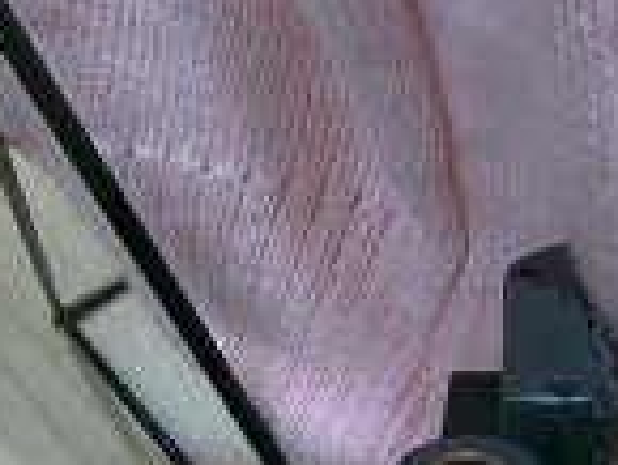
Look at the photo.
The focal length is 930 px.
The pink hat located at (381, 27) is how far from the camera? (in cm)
Around 12 cm
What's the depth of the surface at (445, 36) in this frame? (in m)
Around 0.11 m
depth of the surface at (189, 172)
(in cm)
Around 16 cm
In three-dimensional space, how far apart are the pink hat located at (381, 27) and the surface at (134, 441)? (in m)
Around 0.18 m
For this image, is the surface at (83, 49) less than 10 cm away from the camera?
No
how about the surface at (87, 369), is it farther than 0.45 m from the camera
No
